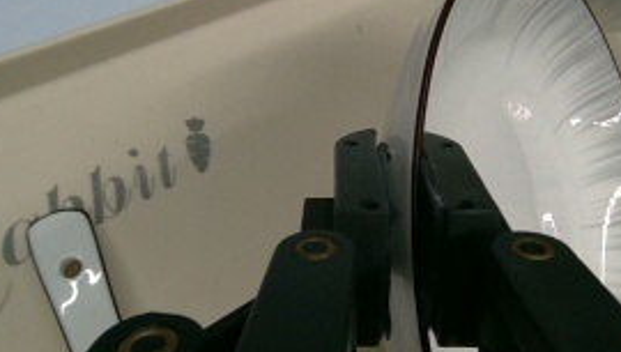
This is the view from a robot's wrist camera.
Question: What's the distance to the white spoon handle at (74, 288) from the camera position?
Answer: Close to 157 millimetres.

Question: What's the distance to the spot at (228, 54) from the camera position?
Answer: 194 millimetres, roughly.

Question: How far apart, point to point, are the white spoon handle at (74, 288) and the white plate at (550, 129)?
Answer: It comes to 179 millimetres.

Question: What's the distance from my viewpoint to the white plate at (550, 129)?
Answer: The white plate at (550, 129) sits about 192 millimetres away.

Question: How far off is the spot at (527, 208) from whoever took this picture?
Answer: The camera is 189 millimetres from the spot at (527, 208).

